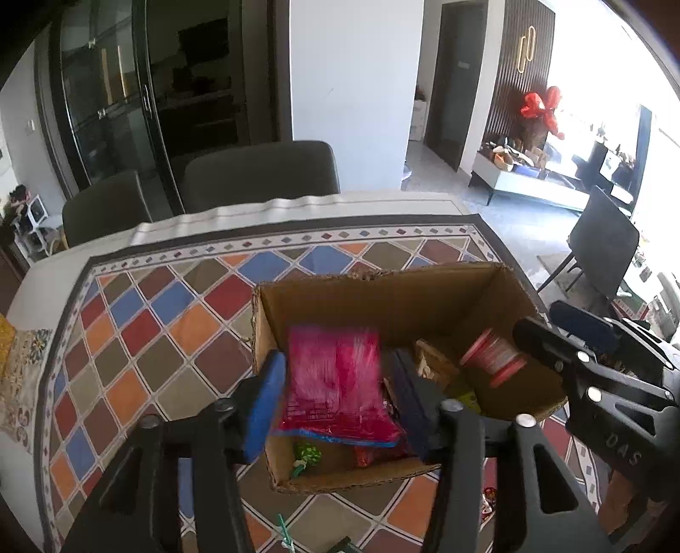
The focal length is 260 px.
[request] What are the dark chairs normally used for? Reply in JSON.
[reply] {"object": "chair", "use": "sitting on"}
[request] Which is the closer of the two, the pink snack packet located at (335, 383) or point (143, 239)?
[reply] The pink snack packet located at (335, 383)
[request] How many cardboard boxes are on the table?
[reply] Just one.
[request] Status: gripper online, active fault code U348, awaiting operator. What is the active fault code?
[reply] The active fault code is U348.
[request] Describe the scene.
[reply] An open box holding a bright pink packet and other small wrapped items sits on a table with a colourful diamond-patterned cover. Black gripper parts reach in from the bottom and right. Behind the table are dark chairs, a glass-doored cabinet and a bright living area with a red balloon-like decoration.
